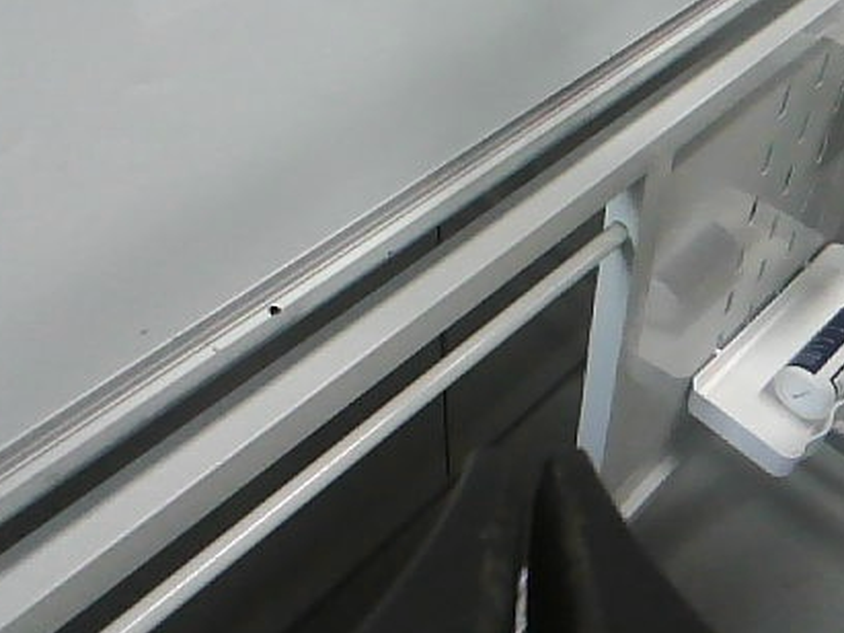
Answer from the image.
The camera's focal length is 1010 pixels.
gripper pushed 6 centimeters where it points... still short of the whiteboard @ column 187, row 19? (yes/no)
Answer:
yes
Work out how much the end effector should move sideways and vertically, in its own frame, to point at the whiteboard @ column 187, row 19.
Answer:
left 7.0 centimeters, then up 3.9 centimeters
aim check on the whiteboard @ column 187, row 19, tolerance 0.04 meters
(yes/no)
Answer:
no
